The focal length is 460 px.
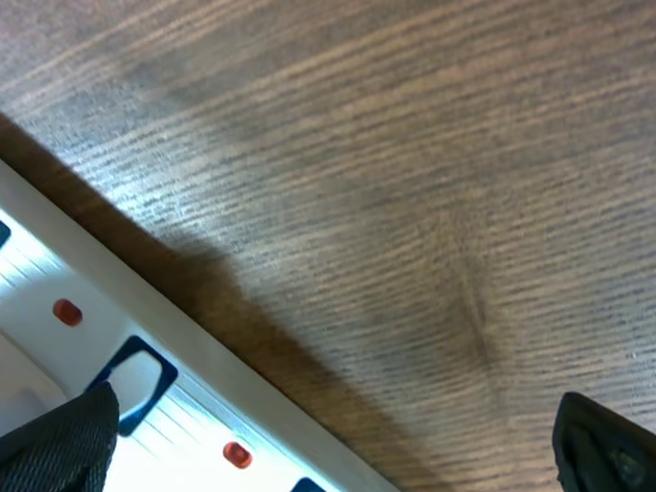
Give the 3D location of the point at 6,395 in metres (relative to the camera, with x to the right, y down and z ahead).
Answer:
(-0.063, 0.030, 0.090)

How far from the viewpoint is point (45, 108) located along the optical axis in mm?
127

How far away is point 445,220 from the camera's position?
4.37 inches

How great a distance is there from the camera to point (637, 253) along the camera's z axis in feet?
0.339

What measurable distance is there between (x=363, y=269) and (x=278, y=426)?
0.146 feet

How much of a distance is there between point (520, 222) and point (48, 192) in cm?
12.8

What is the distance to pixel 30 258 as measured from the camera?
11.2cm

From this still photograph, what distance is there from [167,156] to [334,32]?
0.176 ft

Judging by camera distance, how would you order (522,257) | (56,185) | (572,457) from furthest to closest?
1. (56,185)
2. (522,257)
3. (572,457)

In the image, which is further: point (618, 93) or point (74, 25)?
point (74, 25)

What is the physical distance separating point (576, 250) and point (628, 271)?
0.042 feet

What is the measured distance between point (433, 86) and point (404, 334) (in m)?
0.062

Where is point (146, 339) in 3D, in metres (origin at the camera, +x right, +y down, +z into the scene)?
(-0.044, 0.023, 0.110)

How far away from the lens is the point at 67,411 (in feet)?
0.262

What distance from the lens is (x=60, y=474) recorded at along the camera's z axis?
3.07 inches

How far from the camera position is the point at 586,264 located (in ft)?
0.348

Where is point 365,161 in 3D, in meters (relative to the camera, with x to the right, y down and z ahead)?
(0.009, -0.021, 0.112)

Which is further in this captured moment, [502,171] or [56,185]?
[56,185]

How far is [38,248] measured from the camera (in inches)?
4.40

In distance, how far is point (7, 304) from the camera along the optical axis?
0.364 ft

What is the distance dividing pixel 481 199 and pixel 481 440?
64 mm

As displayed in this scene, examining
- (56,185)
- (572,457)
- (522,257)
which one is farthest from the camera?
(56,185)
